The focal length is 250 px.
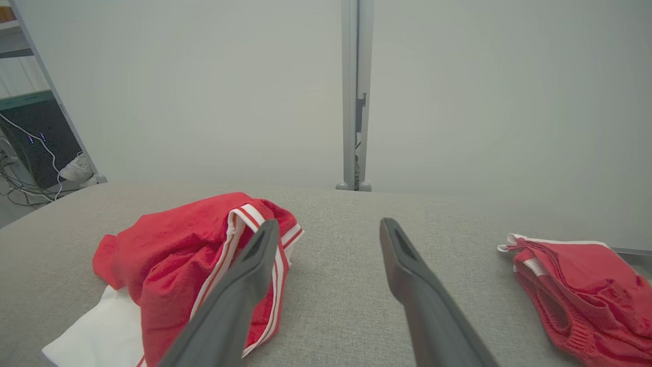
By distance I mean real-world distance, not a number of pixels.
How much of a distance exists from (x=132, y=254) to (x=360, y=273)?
226mm

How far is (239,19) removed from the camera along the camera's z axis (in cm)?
61.3

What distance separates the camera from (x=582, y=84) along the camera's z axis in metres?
0.549

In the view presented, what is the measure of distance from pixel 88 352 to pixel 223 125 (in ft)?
2.200

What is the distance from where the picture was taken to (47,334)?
24.6 cm

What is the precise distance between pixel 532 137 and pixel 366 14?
0.515m

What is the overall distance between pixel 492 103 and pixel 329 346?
0.678 metres

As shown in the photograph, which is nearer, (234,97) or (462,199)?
(462,199)

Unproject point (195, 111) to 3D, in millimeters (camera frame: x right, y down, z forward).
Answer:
(-396, -282, 764)

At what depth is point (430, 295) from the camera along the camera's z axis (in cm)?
7.0

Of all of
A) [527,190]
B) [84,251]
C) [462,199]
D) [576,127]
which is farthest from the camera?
[527,190]

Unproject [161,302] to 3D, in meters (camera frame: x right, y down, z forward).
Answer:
(-0.119, 0.071, 0.180)

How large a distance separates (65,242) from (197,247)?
0.334 meters

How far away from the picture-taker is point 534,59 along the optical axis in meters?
0.547

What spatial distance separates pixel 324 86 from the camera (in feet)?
2.170

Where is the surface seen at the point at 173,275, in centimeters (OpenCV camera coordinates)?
(-11.6, 5.5, 19.1)

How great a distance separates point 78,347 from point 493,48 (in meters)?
0.854

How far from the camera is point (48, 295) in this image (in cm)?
28.5

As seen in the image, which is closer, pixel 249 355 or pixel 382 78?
pixel 249 355

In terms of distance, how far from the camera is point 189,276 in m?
0.191

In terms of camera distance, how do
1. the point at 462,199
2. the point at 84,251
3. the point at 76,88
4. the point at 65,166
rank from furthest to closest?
the point at 65,166 → the point at 76,88 → the point at 462,199 → the point at 84,251

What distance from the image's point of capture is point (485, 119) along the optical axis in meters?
0.634

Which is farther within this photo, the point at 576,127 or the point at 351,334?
the point at 576,127
